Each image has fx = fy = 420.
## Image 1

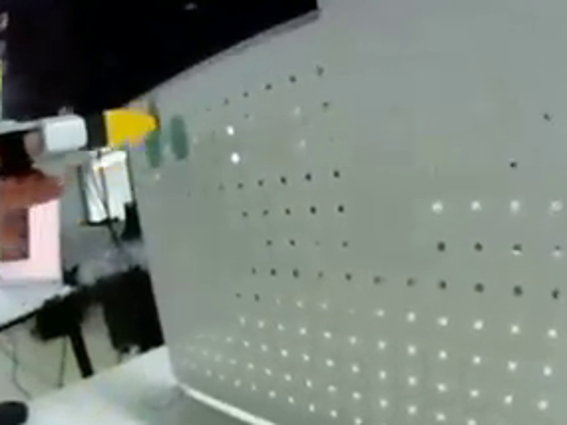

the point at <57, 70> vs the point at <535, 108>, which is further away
point at <57, 70>

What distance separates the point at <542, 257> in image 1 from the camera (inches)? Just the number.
8.4

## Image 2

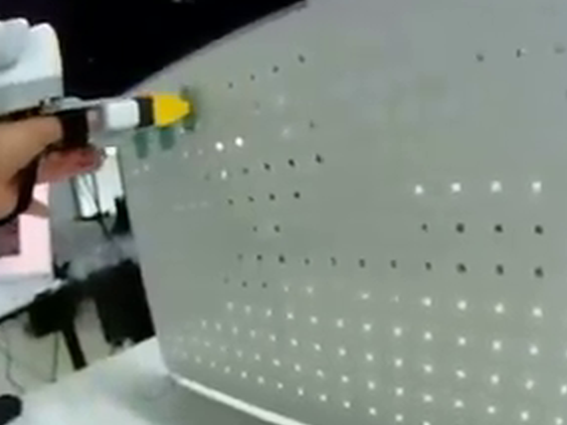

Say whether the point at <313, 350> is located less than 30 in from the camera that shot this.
Yes.

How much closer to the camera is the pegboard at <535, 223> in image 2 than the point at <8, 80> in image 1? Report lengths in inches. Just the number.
17.0

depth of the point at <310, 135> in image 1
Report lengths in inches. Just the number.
12.3

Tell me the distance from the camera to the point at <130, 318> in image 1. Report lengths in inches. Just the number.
104.3

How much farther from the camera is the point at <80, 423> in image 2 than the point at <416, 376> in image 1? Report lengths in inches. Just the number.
5.5

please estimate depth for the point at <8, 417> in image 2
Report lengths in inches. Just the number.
16.7

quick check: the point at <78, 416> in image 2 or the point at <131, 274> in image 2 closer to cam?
point at <78, 416> in image 2

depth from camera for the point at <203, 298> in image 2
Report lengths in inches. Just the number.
17.1

